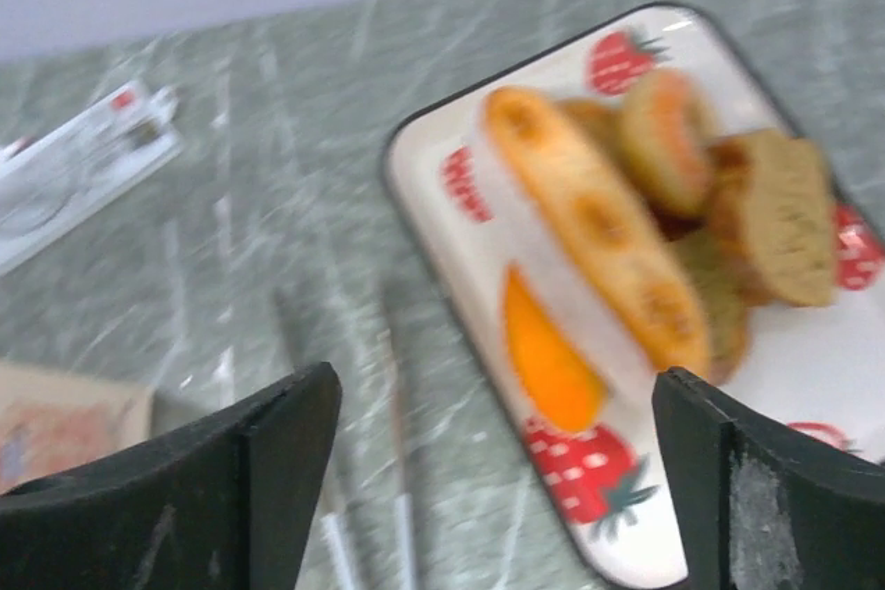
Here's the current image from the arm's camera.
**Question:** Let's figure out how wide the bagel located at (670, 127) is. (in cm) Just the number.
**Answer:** 5.3

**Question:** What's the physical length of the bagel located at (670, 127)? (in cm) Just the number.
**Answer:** 8.8

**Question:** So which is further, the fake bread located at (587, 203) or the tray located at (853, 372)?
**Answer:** tray

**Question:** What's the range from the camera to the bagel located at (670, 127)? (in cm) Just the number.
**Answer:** 36.0

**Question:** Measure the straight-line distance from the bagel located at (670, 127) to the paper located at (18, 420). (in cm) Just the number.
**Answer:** 38.0

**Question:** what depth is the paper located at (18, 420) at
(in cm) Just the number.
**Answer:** 29.4

